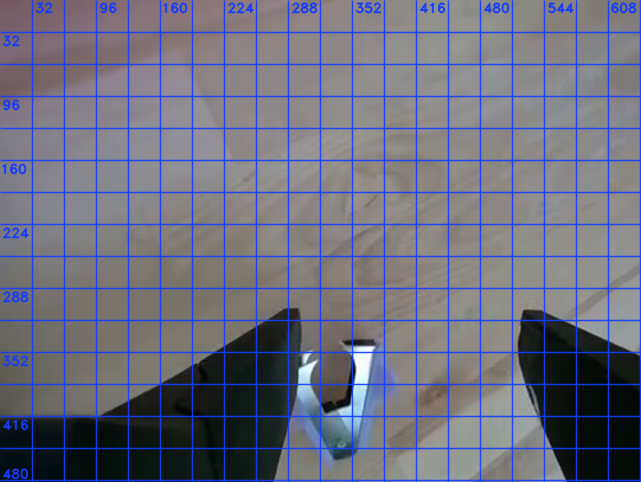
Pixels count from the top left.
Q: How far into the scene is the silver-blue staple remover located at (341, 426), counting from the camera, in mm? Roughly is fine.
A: Close to 184 mm.
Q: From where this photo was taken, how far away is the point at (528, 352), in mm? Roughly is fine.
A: Roughly 95 mm from the viewpoint.
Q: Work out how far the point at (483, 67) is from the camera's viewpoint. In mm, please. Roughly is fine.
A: Looks like 205 mm.
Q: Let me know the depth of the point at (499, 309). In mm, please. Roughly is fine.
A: Its depth is about 217 mm.
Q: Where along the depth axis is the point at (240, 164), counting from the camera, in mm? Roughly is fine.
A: Depth: 179 mm.
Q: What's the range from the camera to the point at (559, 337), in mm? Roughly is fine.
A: I'd estimate 82 mm.
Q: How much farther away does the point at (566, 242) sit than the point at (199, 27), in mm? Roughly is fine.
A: Roughly 55 mm.
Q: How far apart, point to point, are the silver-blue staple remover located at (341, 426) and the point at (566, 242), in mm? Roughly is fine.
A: About 153 mm apart.
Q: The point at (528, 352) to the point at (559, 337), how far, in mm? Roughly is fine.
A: Roughly 15 mm.
